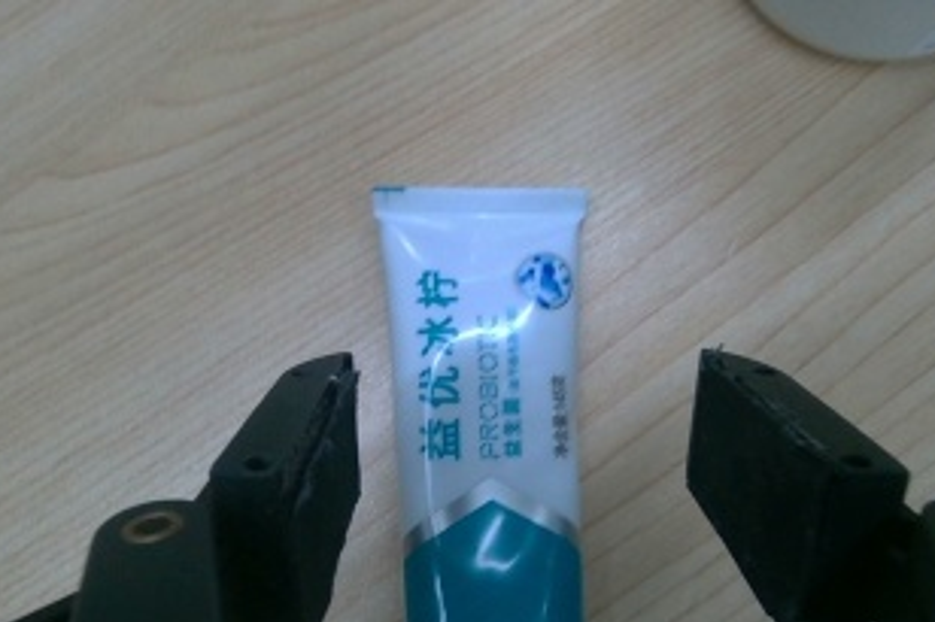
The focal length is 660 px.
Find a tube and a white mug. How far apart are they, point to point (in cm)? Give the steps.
Tube: at (478, 244), depth ≈ 13.7 cm
White mug: at (857, 28), depth ≈ 13.6 cm
Offset across the image ≈ 9.1 cm
Depth offset = 13.7 − 13.6 = 0.1 cm
Total distance = √(offset across the image² + depth offset²) = √(9.1² + 0.1²) = 9.1 cm
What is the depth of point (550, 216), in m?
0.139
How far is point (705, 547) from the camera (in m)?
0.140
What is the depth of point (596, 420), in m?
0.144
